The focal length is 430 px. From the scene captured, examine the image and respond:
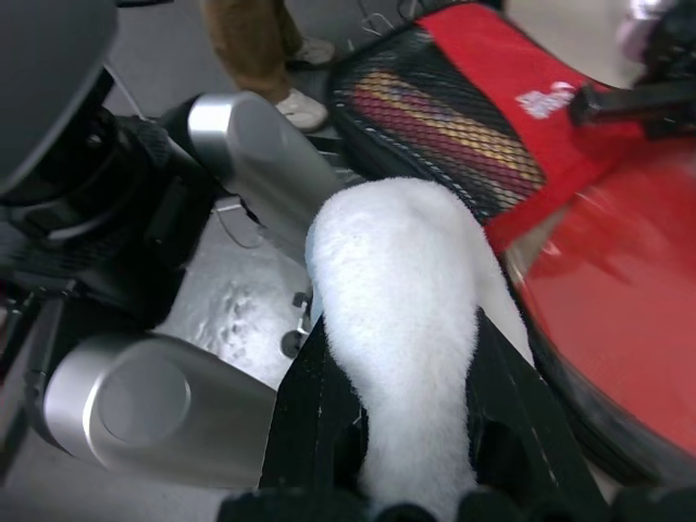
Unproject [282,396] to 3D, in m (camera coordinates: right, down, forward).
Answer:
(-0.009, 0.020, 0.063)

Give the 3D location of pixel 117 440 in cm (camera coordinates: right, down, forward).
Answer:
(-13.5, 10.9, 25.4)

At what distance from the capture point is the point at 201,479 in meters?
0.31

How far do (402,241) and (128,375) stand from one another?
24.7 centimetres

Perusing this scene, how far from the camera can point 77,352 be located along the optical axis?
0.854 feet

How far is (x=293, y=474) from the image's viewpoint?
56 millimetres

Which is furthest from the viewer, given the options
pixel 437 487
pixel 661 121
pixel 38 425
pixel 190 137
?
pixel 190 137

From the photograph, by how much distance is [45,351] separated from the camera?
25.6cm

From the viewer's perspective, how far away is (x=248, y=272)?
1036 millimetres

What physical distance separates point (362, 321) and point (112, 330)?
0.27 meters

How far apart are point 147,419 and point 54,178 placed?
0.497 feet

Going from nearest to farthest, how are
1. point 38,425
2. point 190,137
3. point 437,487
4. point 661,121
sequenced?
point 437,487
point 661,121
point 38,425
point 190,137

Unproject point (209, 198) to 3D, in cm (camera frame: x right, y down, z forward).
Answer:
(-10.8, -4.9, 34.5)

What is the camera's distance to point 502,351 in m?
0.07

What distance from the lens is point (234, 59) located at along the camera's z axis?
3.253 feet

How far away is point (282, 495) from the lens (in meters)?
0.05

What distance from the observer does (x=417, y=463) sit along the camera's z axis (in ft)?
0.19

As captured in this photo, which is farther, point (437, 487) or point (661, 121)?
point (661, 121)

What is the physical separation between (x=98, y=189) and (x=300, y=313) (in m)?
0.76

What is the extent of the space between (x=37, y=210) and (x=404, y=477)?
252 millimetres

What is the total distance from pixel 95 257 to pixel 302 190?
0.685 ft

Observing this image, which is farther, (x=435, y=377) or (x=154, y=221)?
(x=154, y=221)

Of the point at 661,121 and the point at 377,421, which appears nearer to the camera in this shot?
the point at 377,421
